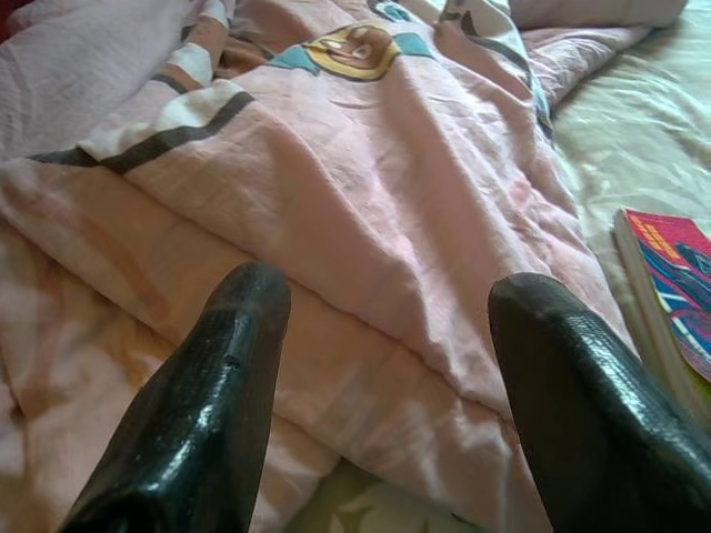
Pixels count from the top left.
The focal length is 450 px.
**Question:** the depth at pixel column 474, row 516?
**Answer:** 207 mm

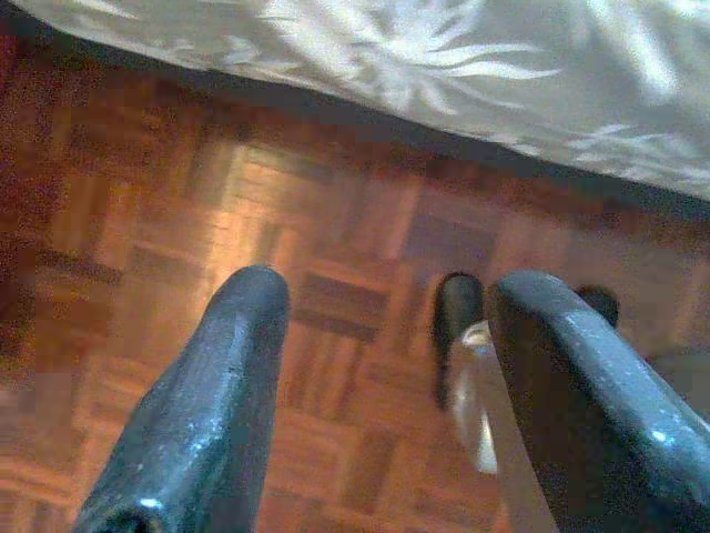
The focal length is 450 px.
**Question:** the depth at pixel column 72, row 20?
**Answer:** 379 mm

